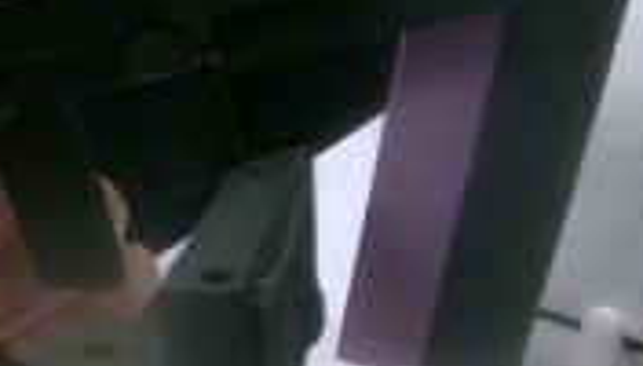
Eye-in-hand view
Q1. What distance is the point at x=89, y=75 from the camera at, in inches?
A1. 3.2 inches.

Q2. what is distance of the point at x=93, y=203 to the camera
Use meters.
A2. 0.097 meters.

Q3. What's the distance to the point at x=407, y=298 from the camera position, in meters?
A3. 0.094 meters.

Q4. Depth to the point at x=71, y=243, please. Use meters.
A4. 0.099 meters.

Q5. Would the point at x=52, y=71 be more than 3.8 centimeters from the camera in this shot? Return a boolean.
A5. True

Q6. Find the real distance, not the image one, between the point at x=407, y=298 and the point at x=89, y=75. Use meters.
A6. 0.043 meters.

